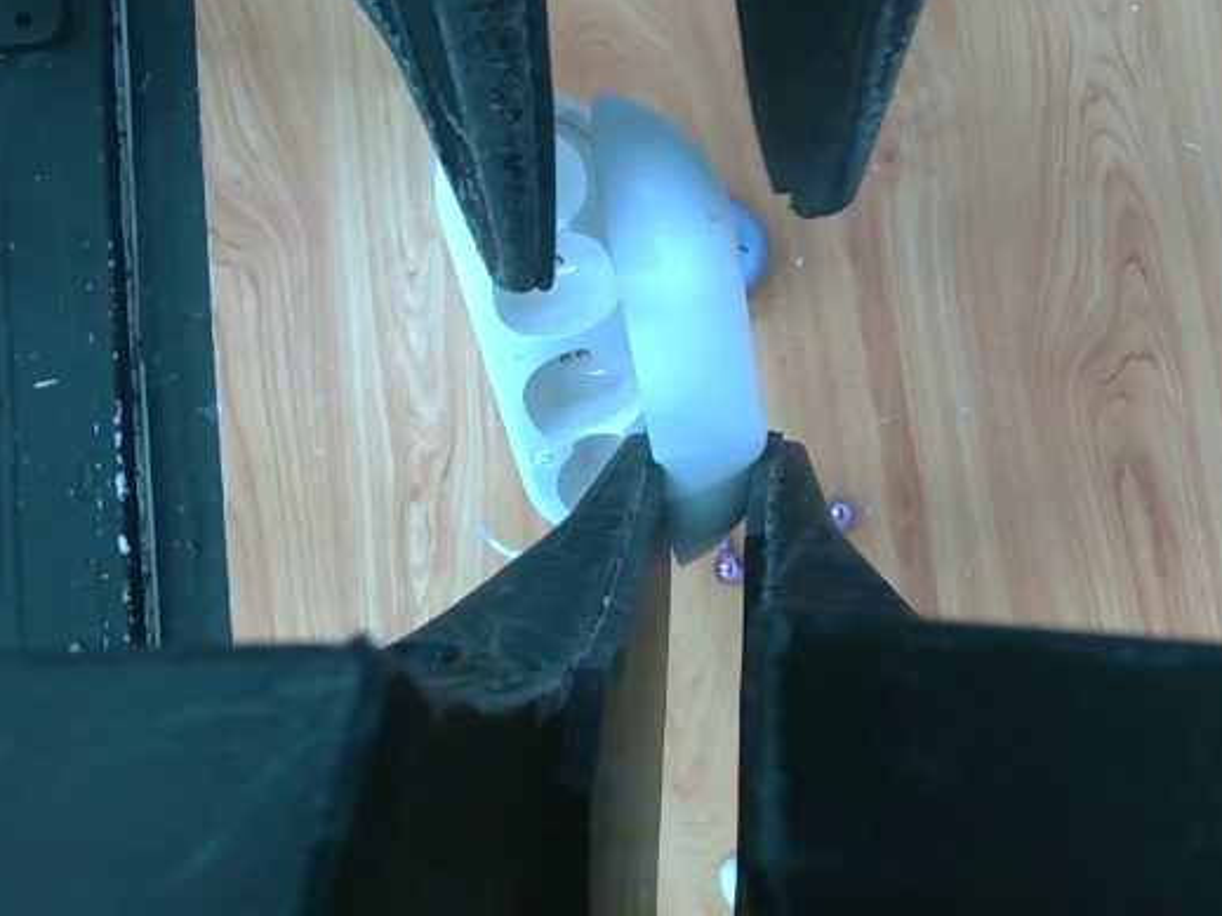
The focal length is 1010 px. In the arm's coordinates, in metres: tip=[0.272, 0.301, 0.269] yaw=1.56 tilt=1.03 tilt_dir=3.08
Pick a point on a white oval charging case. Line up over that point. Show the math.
White oval charging case: at (578, 333)
Going straight down, the gripper lands at: (675, 489)
Offset right in the image ≈ -0.017 m
Offset up in the image ≈ 0.018 m
Image right, in the arm's axes = (cos(yaw), sin(yaw)) = (cos(1.56), sin(1.56)) = (0.011, 1.000)
Image up, in the arm's axes = (-sin(yaw), cos(yaw)) = (-1.000, 0.011)
Move = offset right × image right + offset up × image up = -0.017 × (0.011, 1.000) + 0.018 × (-1.000, 0.011) = (-0.018, -0.017) m
Goal = tip + move = (0.272, 0.301) + (-0.018, -0.017) = (0.254, 0.284) m
Length of the move = √((-0.018)² + (-0.017)²) = 0.025 m
Lined up already (within 0.02 m)? 0.025 ≥ 0.02, so no
